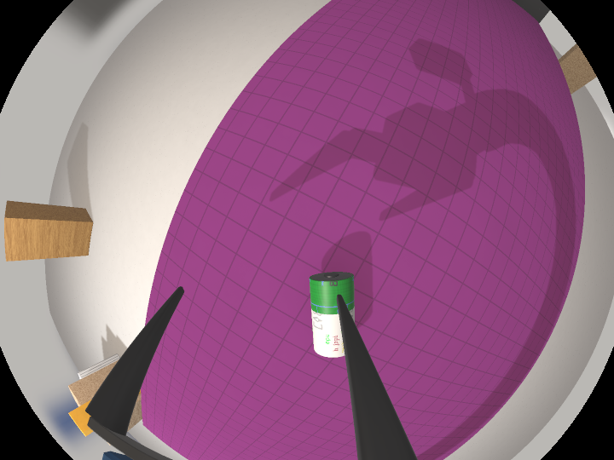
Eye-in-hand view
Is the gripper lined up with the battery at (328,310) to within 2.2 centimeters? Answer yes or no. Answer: no
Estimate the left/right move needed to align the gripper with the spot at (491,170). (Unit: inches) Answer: right: 8.7
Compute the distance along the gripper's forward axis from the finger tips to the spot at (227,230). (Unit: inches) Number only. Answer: 3.0
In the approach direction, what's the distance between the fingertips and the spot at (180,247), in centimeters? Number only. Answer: 7.4
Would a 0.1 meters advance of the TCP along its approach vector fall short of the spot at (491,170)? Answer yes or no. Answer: no
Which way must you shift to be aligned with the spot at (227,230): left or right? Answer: left
